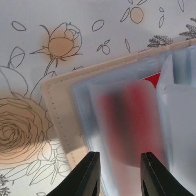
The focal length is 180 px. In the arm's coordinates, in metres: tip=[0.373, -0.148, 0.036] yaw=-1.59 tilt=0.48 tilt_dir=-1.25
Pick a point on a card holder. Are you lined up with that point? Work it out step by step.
Card holder: pixel (54, 106)
Where the gripper would land: (106, 142)
Offset right in the image ≈ -0.029 m
Offset up in the image ≈ 0.027 m
Image right, in the arm's axes = (cos(yaw), sin(yaw)) = (cos(-1.59), sin(-1.59)) = (-0.019, -1.000)
Image up, in the arm's axes = (-sin(yaw), cos(yaw)) = (1.000, -0.019)
Move = offset right × image right + offset up × image up = -0.029 × (-0.019, -1.000) + 0.027 × (1.000, -0.019) = (0.028, 0.028) m
Goal = tip + move = (0.373, -0.148) + (0.028, 0.028) = (0.401, -0.120) m
Distance to move = √(0.028² + 0.028²) = 0.040 m
Lined up (within 0.02 m)? 0.040 ≥ 0.02, so no
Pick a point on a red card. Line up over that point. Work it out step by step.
Red card: pixel (136, 106)
Where the gripper would land: (106, 142)
Offset right in the image ≈ 0.020 m
Offset up in the image ≈ 0.022 m
Image right, in the arm's axes = (cos(yaw), sin(yaw)) = (cos(-1.59), sin(-1.59)) = (-0.019, -1.000)
Image up, in the arm's axes = (-sin(yaw), cos(yaw)) = (1.000, -0.019)
Move = offset right × image right + offset up × image up = 0.020 × (-0.019, -1.000) + 0.022 × (1.000, -0.019) = (0.022, -0.020) m
Goal = tip + move = (0.373, -0.148) + (0.022, -0.020) = (0.395, -0.168) m
Distance to move = √(0.022² + (-0.020)²) = 0.030 m
Lined up before moving (within 0.02 m)? 0.030 ≥ 0.02, so no
